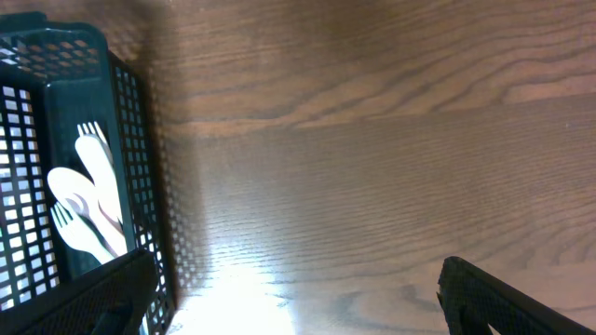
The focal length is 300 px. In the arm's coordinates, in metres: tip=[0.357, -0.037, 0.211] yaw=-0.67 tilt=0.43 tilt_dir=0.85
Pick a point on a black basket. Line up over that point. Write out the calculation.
Black basket: at (69, 87)
Where the gripper would land: (290, 200)
Error right in the image ≈ -0.227 m
Error up in the image ≈ 0.115 m
Image right, in the arm's axes = (cos(yaw), sin(yaw)) = (cos(-0.67), sin(-0.67)) = (0.784, -0.621)
Image up, in the arm's axes = (-sin(yaw), cos(yaw)) = (0.621, 0.784)
Move = error right × image right + error up × image up = -0.227 × (0.784, -0.621) + 0.115 × (0.621, 0.784) = (-0.107, 0.231) m
Target = tip + move = (0.357, -0.037) + (-0.107, 0.231) = (0.250, 0.194) m
Length of the move = √((-0.107)² + 0.231²) = 0.255 m
Lined up before moving (within 0.02 m)? 0.255 ≥ 0.02, so no
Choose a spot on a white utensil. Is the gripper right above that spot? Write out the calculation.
White utensil: at (77, 234)
Where the gripper would land: (290, 200)
Error right in the image ≈ -0.202 m
Error up in the image ≈ -0.030 m
Image right, in the arm's axes = (cos(yaw), sin(yaw)) = (cos(-0.67), sin(-0.67)) = (0.784, -0.621)
Image up, in the arm's axes = (-sin(yaw), cos(yaw)) = (0.621, 0.784)
Move = error right × image right + error up × image up = -0.202 × (0.784, -0.621) + (-0.030) × (0.621, 0.784) = (-0.177, 0.102) m
Target = tip + move = (0.357, -0.037) + (-0.177, 0.102) = (0.180, 0.065) m
Length of the move = √((-0.177)² + 0.102²) = 0.204 m
Lined up (within 0.02 m)? 0.204 ≥ 0.02, so no
